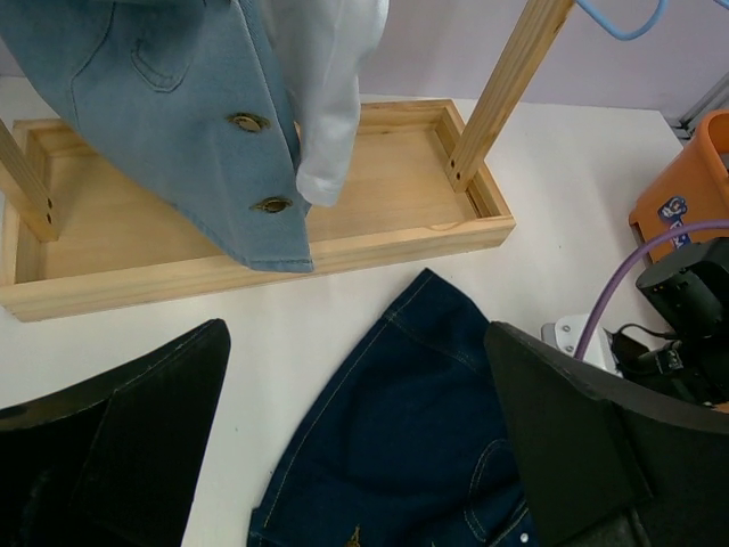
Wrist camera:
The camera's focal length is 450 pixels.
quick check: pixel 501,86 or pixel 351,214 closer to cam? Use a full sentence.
Comparing pixel 501,86 and pixel 351,214, the smaller distance from the camera belongs to pixel 501,86.

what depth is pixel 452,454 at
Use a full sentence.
Pixel 452,454 has a depth from the camera of 453 mm.

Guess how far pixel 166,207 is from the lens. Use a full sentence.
Seen from the camera, pixel 166,207 lies at a depth of 537 mm.

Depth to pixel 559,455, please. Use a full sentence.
Pixel 559,455 lies at roughly 98 mm from the camera.

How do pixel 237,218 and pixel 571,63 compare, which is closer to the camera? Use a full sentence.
Of pixel 237,218 and pixel 571,63, the one in front from the camera's view is pixel 237,218.

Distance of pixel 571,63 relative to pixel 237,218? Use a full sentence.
Measured point to point, pixel 237,218 and pixel 571,63 are 662 mm apart.

